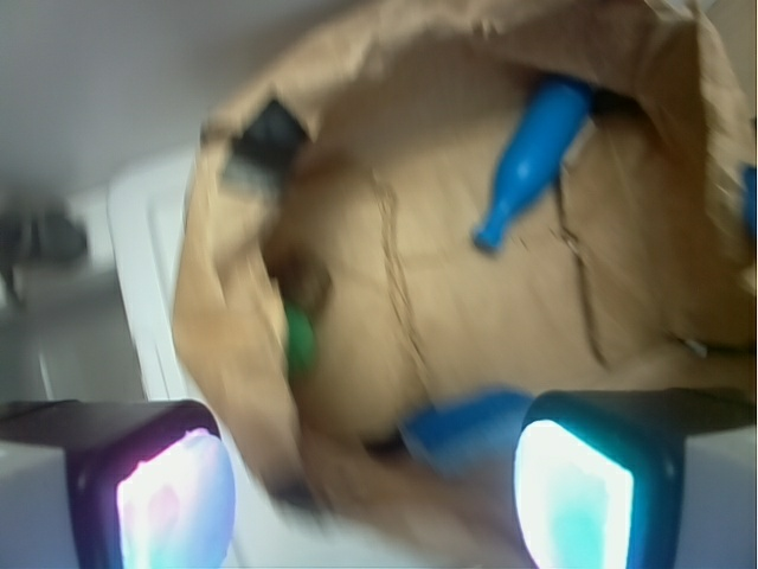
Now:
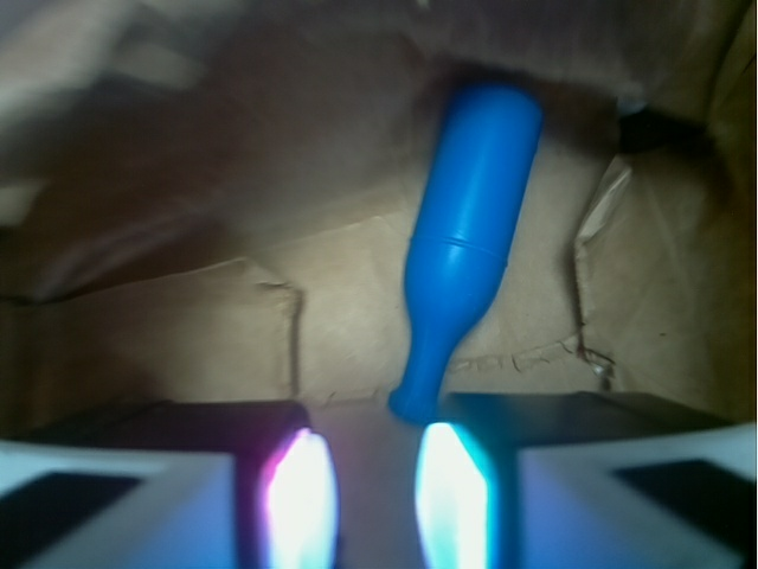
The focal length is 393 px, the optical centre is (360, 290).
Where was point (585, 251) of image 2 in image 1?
[568, 174]
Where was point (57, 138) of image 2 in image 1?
[334, 96]
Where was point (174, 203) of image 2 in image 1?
[323, 138]
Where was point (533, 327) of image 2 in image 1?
[533, 219]
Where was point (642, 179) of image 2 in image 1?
[606, 132]
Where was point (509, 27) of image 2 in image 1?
[525, 45]
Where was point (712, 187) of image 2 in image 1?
[648, 137]
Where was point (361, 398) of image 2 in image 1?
[431, 256]
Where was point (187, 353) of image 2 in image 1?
[328, 229]
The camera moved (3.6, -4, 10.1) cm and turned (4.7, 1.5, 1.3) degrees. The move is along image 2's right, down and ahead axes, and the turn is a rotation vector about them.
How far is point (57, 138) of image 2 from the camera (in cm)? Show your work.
Same point in image 1: (334, 96)
Lens distortion: too large to triangulate
Depth ≈ 6.3 cm
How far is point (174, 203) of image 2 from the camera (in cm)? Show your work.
Same point in image 1: (323, 138)
Lens distortion: small
Corrected for the turn = (323, 138) rotated by (-4.7, -1.5, -1.3) degrees = (311, 175)
Shift in x = 311 - 174 = 137 px
Pixels from centre = 311 - 360 = -49 px
Depth = (focal length · move right - pixels from centre · move ahead) / shift = (393 · 3.6 - (-49) · 10.1) / 137 = (1414.8 - (-494.9)) / 137 = 1909.7 / 137 = 13.9 cm
